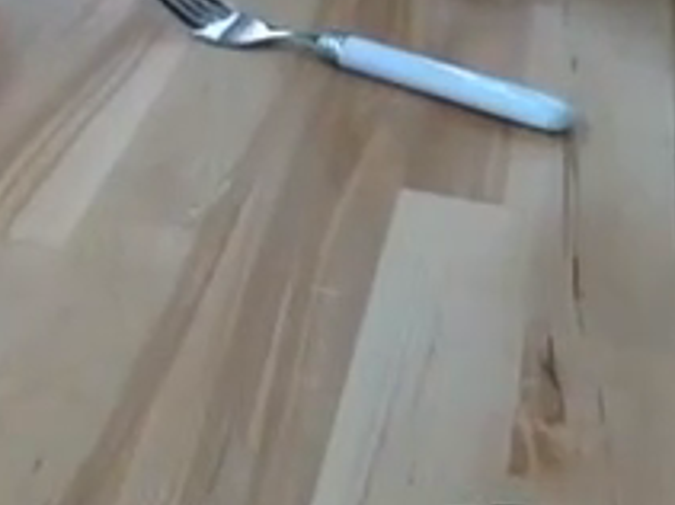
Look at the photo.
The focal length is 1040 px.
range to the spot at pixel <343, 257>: 30.3 cm
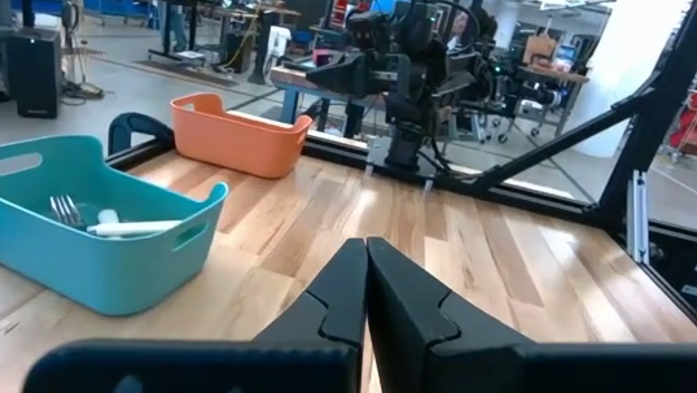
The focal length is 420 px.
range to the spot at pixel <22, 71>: 291.0 cm
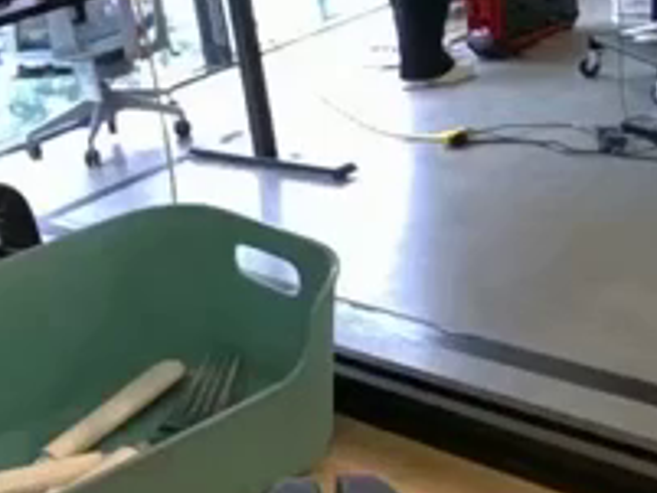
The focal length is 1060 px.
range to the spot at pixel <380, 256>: 285.8 cm
